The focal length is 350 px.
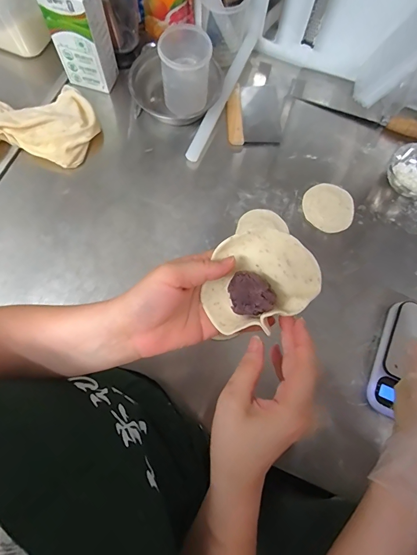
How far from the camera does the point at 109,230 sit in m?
0.68

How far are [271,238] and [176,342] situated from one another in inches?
4.84

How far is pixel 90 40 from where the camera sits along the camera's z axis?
0.65 m

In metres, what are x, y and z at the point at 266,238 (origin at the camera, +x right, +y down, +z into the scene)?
(0.050, -0.034, 0.302)

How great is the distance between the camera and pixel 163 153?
737mm

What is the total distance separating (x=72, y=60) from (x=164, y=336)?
2.234 ft

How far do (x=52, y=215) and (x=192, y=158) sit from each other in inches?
11.82

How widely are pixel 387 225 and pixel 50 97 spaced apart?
2.438 ft

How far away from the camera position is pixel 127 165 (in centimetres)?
72.2

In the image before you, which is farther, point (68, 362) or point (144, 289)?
point (68, 362)

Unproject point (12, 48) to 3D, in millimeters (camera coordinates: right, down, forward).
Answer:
(-425, -496, 753)

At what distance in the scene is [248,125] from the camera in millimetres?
964

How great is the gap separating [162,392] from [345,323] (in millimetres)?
360

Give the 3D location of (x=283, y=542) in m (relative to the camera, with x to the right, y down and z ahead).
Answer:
(0.112, 0.398, 0.522)

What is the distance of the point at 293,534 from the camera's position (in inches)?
20.61

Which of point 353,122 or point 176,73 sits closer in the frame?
point 176,73

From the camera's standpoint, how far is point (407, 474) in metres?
0.33

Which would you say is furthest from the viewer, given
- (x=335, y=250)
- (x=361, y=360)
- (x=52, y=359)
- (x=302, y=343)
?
(x=335, y=250)

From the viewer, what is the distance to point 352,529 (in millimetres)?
337

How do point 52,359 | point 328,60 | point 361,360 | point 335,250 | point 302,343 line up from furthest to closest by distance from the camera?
point 328,60, point 335,250, point 361,360, point 52,359, point 302,343

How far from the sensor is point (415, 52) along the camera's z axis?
0.59 metres

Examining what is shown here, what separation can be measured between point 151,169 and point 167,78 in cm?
17.0

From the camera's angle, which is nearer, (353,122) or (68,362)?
(68,362)
